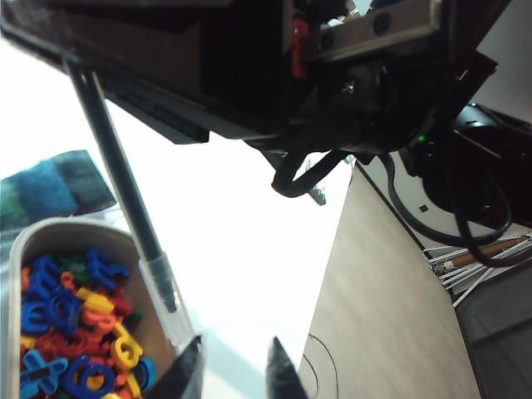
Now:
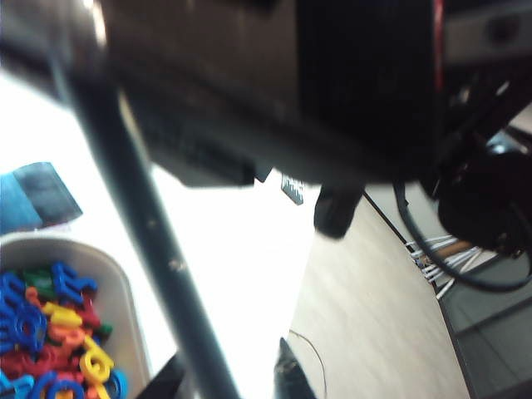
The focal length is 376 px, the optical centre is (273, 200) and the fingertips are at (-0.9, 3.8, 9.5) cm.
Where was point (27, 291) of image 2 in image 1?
[62, 275]
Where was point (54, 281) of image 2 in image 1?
[88, 267]
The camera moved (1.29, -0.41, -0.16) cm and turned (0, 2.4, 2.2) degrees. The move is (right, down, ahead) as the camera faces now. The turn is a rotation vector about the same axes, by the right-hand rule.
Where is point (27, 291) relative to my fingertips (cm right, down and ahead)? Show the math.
Match in image 1: (62, 275)
Lens distortion: small
Without the rotation = (62, 275) rotated by (0, -2.4, -2.2) degrees = (44, 285)
Shift in x = 44 - 27 = 17 px
Pixels from centre = 44 - 273 = -229 px
Depth = (focal length × move right - pixels from centre × move ahead) / shift = (376 × 1.29 - (-229) × (-0.16)) / 17 = (485.04 - 36.64) / 17 = 448.4 / 17 = 26.4 cm
Right of the camera = (x - centre x) × depth / focal length = (27 - 273) × 26.4 / 376 = -17.3 cm
Down from the camera = (y - centre y) × depth / focal length = (291 - 200) × 26.4 / 376 = 6.4 cm
From the fingertips = (right, down, depth) - fingertips = (-17.3, 6.4, 26.4) - (-0.9, 3.8, 9.5) = (-16.4, 2.6, 16.9) cm
If I closed now, would that point be between the fingertips? no
